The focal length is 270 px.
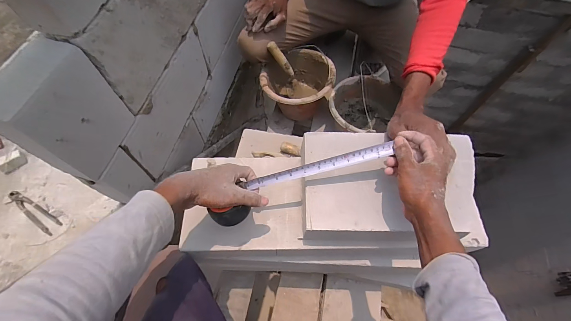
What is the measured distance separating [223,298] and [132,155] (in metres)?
0.441

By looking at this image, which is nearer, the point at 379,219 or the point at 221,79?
the point at 379,219

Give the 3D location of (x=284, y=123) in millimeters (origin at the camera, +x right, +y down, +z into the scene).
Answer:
(-4, -142, 1029)

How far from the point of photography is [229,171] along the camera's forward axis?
0.426 m

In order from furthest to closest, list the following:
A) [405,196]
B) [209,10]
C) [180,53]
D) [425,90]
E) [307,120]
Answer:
1. [307,120]
2. [209,10]
3. [180,53]
4. [425,90]
5. [405,196]

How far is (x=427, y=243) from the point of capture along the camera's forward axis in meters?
0.366

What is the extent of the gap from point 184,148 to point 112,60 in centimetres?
38.5

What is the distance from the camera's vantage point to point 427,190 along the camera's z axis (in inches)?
14.88

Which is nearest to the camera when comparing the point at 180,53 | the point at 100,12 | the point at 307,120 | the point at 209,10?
the point at 100,12

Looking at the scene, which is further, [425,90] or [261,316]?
[261,316]

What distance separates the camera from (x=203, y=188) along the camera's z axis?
0.380 meters

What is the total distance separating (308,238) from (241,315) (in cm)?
36.5

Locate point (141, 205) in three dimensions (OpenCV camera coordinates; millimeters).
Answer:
(-169, 53, 320)

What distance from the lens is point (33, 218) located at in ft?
2.941

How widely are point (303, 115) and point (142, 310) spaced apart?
762 millimetres

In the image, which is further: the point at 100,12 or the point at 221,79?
the point at 221,79

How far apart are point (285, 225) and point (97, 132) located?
0.395 meters

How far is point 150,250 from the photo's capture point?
325 mm

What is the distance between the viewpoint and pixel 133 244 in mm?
299

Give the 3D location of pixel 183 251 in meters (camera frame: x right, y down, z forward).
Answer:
(-0.190, 0.170, 0.511)

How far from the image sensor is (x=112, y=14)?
0.477m

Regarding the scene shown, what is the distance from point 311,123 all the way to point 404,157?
60.8 centimetres

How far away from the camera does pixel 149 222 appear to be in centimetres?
31.9
